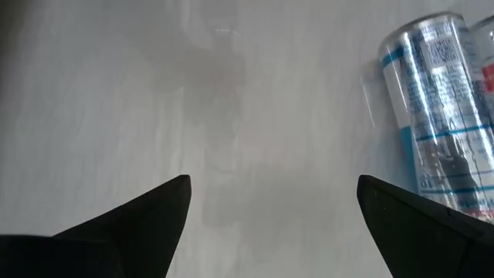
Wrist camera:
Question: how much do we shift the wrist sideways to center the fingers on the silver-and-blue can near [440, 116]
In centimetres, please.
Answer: right by 10.7 cm

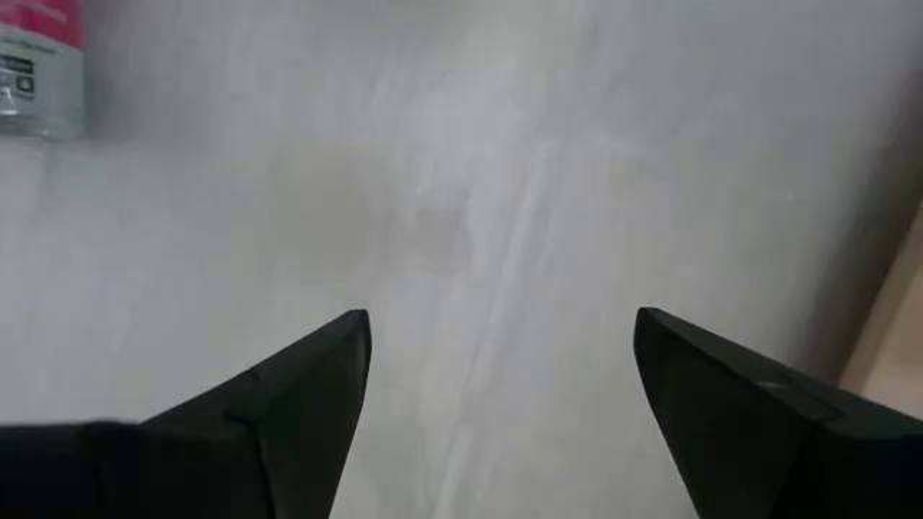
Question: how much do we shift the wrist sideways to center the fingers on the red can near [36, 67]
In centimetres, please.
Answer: left by 14.0 cm

